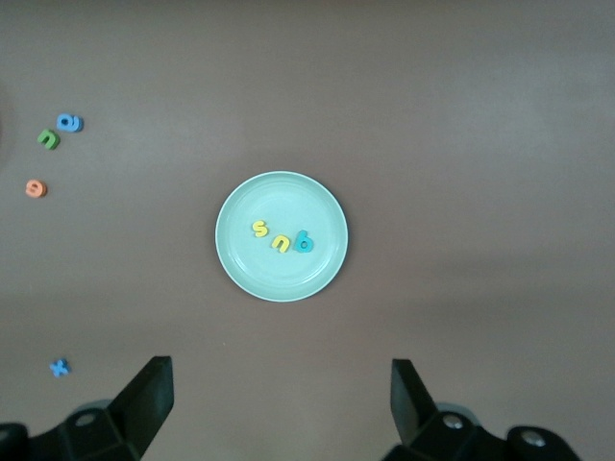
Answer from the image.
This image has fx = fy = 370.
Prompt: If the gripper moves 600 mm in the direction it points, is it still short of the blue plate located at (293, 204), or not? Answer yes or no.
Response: No.

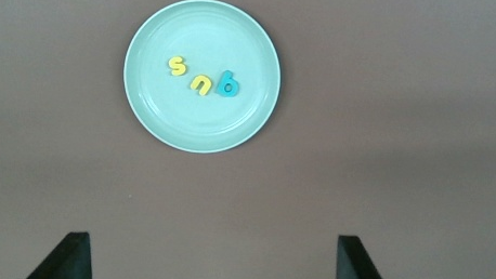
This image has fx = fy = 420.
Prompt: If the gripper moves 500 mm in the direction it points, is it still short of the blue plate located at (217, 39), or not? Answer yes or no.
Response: No.

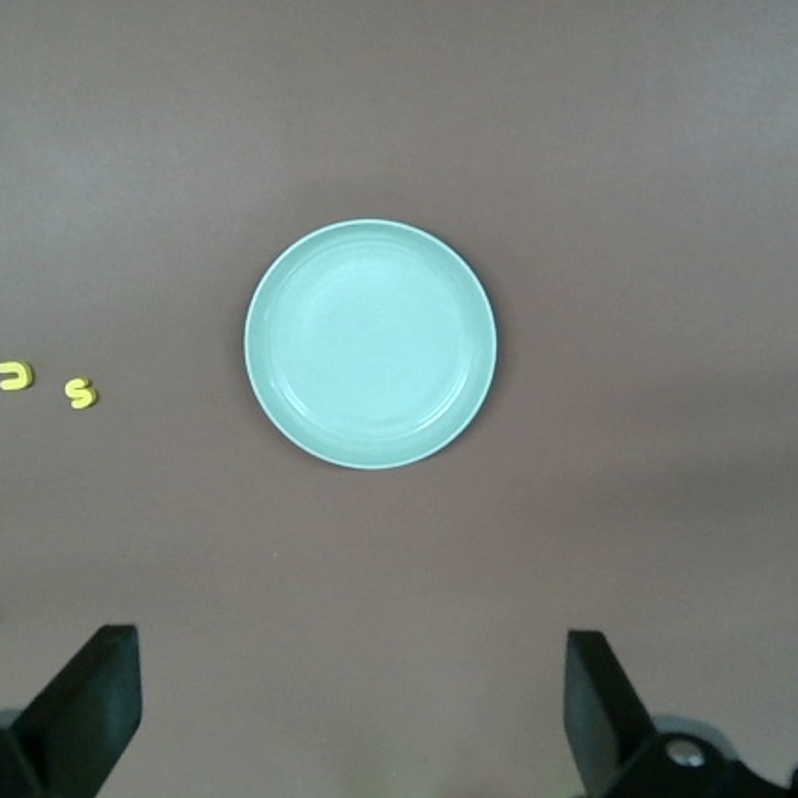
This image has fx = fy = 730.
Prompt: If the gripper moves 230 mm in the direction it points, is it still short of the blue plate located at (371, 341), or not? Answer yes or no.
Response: Yes.

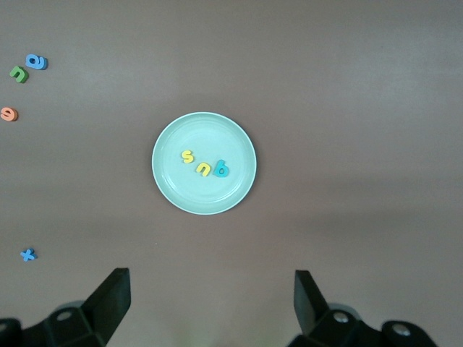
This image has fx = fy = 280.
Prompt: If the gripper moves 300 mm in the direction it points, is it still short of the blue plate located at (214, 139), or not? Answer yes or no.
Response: Yes.

